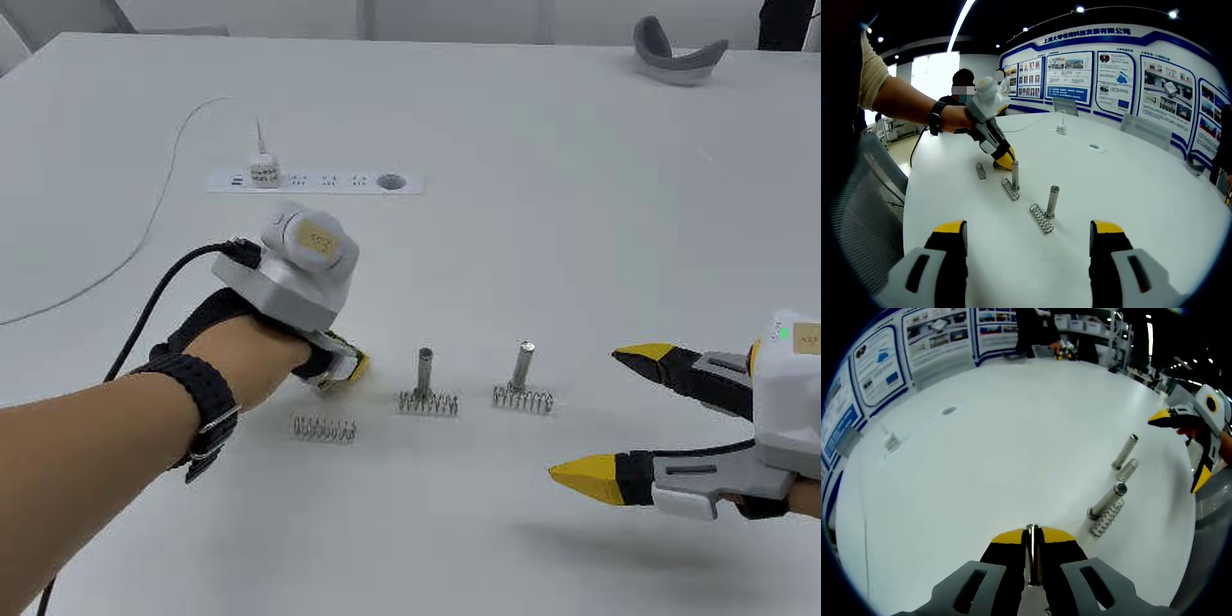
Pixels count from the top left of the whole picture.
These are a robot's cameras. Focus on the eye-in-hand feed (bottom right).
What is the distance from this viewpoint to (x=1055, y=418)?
0.243 meters

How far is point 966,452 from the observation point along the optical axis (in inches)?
7.48

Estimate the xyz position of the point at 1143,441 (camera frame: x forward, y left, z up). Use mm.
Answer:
(212, -248, 50)

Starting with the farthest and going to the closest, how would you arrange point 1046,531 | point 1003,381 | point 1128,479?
point 1003,381 > point 1128,479 > point 1046,531

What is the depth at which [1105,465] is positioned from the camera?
172mm

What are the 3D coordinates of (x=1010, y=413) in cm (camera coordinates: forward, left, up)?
(25.7, 3.6, 10.4)

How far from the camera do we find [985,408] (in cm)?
27.4

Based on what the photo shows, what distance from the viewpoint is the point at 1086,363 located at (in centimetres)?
101.4

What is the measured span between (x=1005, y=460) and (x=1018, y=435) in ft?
0.171

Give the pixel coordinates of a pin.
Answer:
[1030, 544]

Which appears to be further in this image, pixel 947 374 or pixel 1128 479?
pixel 947 374

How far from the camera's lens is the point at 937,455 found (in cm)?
18.7

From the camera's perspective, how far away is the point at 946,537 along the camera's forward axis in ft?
0.369

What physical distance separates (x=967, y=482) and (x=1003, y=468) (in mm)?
50

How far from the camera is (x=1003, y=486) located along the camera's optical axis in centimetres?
15.4

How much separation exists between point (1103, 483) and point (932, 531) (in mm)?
216

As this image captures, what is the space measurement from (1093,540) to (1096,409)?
0.951 ft

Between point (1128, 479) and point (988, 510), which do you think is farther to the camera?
point (1128, 479)
